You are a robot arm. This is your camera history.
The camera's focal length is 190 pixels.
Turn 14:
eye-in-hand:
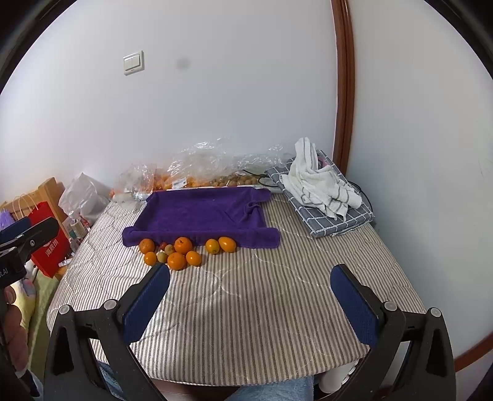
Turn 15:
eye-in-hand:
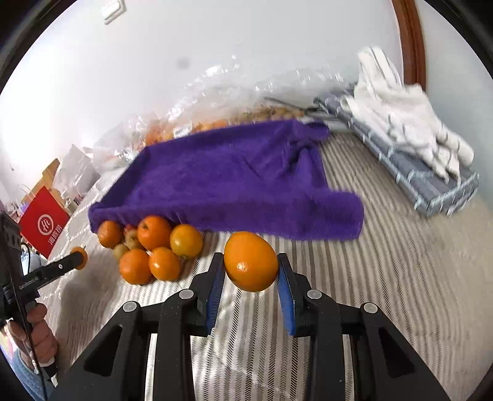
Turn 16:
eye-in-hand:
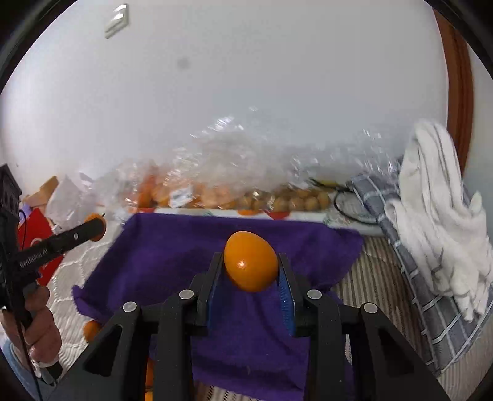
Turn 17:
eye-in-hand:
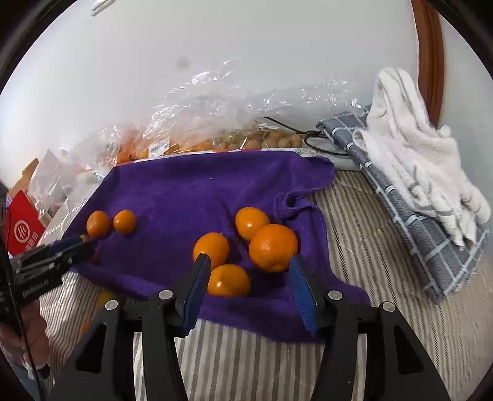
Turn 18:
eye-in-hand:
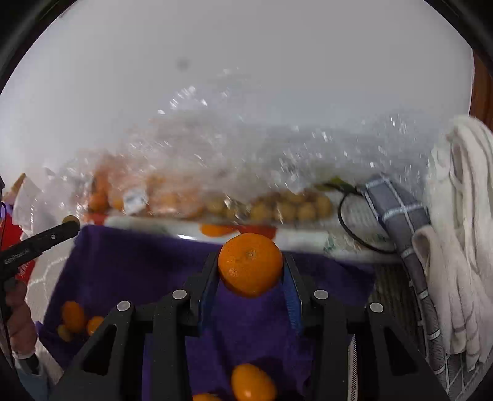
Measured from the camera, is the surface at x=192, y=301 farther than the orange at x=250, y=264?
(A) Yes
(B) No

B

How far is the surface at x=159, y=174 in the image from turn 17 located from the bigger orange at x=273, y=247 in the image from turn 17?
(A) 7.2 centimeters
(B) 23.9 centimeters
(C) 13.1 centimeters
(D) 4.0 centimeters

B

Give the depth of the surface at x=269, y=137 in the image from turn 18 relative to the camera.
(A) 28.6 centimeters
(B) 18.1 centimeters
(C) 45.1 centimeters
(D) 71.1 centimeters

B

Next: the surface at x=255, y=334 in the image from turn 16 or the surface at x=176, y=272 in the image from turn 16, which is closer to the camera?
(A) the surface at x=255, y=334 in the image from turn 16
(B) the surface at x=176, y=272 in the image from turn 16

A

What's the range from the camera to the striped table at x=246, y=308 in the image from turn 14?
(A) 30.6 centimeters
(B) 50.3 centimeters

A

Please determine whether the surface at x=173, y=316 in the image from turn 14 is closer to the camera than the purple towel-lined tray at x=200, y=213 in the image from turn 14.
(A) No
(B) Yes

B

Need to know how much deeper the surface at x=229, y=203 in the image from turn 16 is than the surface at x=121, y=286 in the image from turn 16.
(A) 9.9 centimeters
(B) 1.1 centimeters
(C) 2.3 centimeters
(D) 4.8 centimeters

A

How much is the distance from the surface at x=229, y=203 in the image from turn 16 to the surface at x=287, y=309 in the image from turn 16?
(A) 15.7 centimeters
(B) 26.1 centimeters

B

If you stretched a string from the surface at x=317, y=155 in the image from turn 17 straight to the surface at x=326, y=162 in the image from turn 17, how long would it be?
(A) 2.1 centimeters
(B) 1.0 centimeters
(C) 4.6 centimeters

A

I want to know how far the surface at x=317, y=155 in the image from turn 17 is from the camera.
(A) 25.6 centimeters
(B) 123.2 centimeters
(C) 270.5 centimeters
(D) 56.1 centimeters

A

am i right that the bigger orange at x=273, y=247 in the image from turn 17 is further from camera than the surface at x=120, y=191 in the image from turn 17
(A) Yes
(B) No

B

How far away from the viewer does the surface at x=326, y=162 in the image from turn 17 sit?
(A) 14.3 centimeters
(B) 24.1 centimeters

B

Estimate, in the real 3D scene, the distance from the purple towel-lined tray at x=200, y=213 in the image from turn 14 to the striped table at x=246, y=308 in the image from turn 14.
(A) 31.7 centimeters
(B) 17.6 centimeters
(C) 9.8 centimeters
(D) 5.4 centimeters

A

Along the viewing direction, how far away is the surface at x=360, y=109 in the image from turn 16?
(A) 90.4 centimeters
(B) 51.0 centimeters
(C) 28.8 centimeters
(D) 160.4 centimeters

C

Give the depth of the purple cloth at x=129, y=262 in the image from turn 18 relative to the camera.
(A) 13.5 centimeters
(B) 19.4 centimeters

B

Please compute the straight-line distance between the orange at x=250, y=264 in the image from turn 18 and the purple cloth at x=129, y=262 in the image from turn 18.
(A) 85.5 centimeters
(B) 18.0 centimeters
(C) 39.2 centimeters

B

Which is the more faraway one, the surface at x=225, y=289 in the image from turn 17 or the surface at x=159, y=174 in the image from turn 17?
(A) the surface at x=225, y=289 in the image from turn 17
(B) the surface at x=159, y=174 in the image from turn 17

B

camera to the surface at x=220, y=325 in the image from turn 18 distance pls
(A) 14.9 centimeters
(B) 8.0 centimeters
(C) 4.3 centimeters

A

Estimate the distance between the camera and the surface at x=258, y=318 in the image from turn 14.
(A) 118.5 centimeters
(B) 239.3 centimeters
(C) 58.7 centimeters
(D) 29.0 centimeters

D

